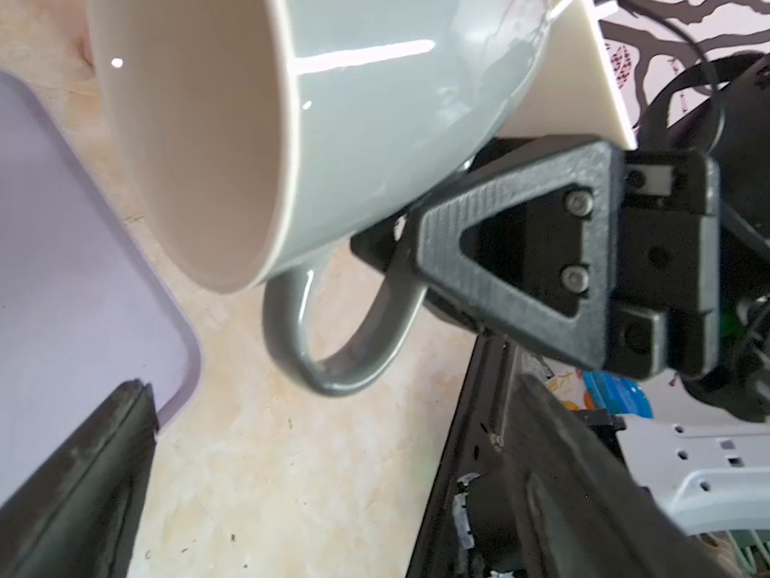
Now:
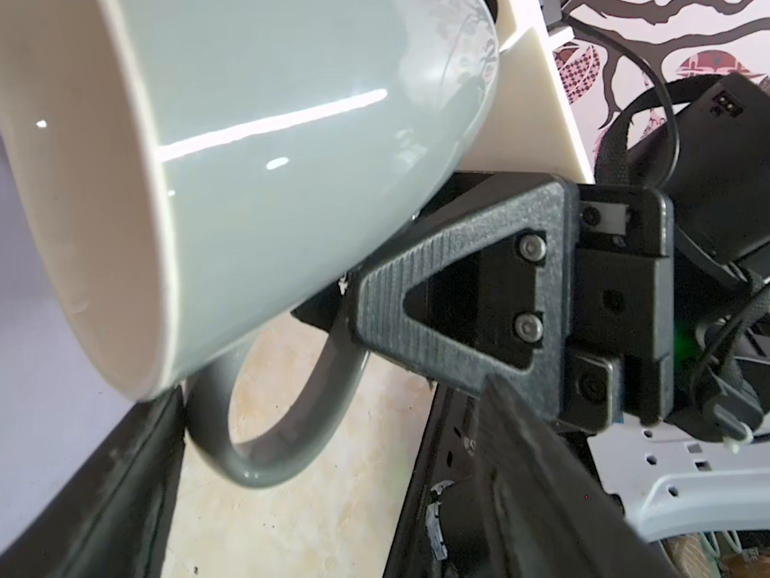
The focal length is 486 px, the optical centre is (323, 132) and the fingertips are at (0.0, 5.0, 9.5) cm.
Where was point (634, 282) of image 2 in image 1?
[680, 238]
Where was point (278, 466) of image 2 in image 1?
[350, 379]
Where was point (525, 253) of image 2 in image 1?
[571, 208]
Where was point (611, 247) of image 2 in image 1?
[656, 207]
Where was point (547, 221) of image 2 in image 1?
[594, 177]
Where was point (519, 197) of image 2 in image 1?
[567, 153]
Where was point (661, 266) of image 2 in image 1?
[706, 224]
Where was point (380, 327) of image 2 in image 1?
[438, 260]
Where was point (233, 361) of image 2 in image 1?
[308, 278]
